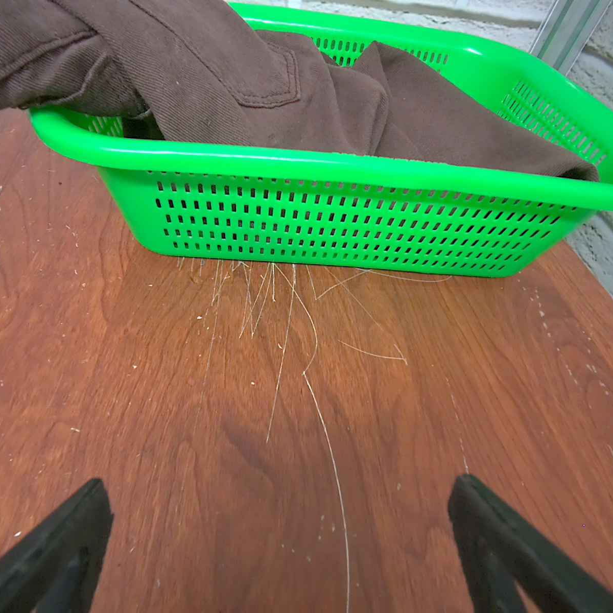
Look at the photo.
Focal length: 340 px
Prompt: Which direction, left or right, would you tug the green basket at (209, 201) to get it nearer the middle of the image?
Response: Right.

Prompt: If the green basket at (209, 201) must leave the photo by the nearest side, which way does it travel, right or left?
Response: Left.

